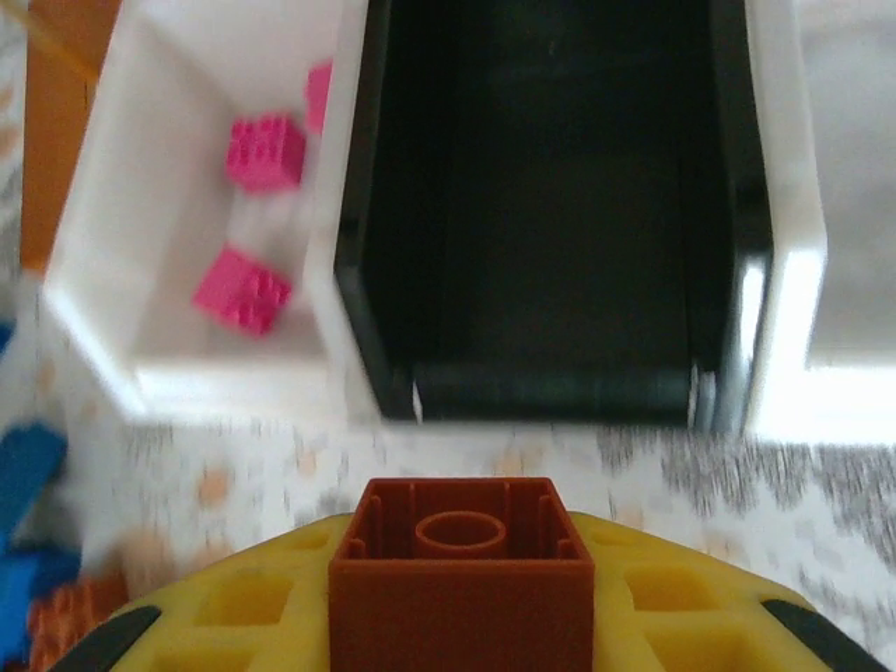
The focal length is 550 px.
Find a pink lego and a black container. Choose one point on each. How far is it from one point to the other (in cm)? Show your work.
Pink lego: at (241, 293), depth ~ 23.5 cm
Black container: at (555, 230), depth ~ 23.0 cm
Difference in the image plane ~ 13.7 cm
Depth difference = 23.5 - 23.0 = 0.5 cm
Straight-line distance = sqrt(difference in the image plane**2 + depth difference**2) = sqrt(13.7**2 + 0.5**2) = 13.7 cm
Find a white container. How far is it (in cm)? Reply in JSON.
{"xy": [154, 209], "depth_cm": 23.9}
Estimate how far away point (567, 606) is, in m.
0.063
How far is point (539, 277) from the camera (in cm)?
22.7
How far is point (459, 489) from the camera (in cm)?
9.0
